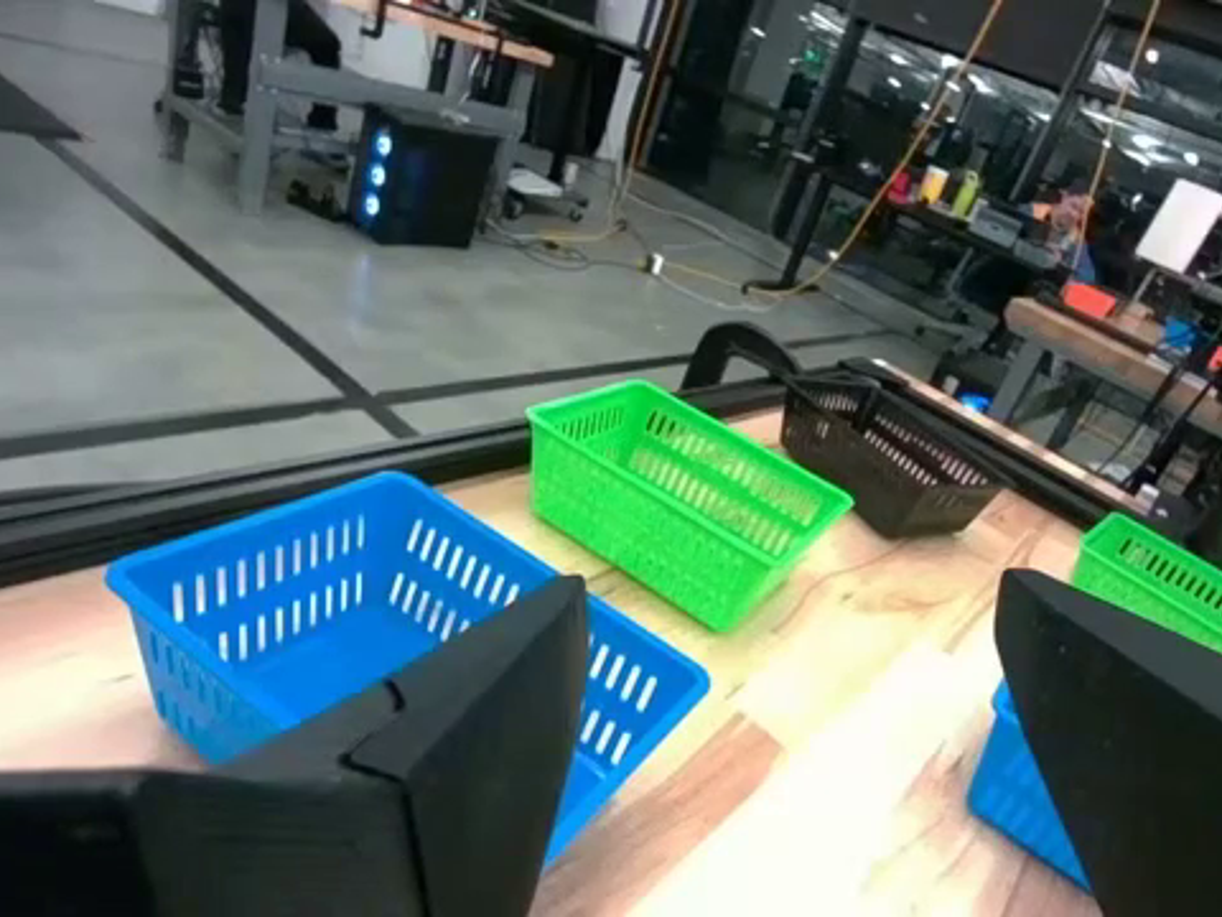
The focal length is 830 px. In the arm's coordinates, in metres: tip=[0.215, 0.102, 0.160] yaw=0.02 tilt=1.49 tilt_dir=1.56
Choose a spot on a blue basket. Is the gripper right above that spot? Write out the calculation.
Blue basket: pixel (291, 602)
Going straight down, the gripper lands: below the image
Offset right in the image ~ -0.115 m
Offset up in the image ~ 0.158 m
Image right, in the arm's axes = (cos(yaw), sin(yaw)) = (cos(0.02), sin(0.02)) = (1.000, 0.020)
Image up, in the arm's axes = (-sin(yaw), cos(yaw)) = (-0.020, 1.000)
Move = offset right * image right + offset up * image up = -0.115 * (1.000, 0.020) + 0.158 * (-0.020, 1.000) = (-0.118, 0.156) m
Target = tip + move = (0.215, 0.102) + (-0.118, 0.156) = (0.097, 0.258) m
Length of the move = sqrt((-0.118)**2 + 0.156**2) = 0.196 m
Lined up (within 0.02 m)? 0.196 >= 0.02, so no
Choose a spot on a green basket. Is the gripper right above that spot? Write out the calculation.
Green basket: pixel (693, 546)
Going straight down, the gripper lands: below the image
Offset right in the image ~ 0.029 m
Offset up in the image ~ 0.250 m
Image right, in the arm's axes = (cos(yaw), sin(yaw)) = (cos(0.02), sin(0.02)) = (1.000, 0.020)
Image up, in the arm's axes = (-sin(yaw), cos(yaw)) = (-0.020, 1.000)
Move = offset right * image right + offset up * image up = 0.029 * (1.000, 0.020) + 0.250 * (-0.020, 1.000) = (0.024, 0.251) m
Target = tip + move = (0.215, 0.102) + (0.024, 0.251) = (0.239, 0.353) m
Length of the move = sqrt(0.024**2 + 0.251**2) = 0.252 m
Lined up (within 0.02 m)? 0.252 >= 0.02, so no
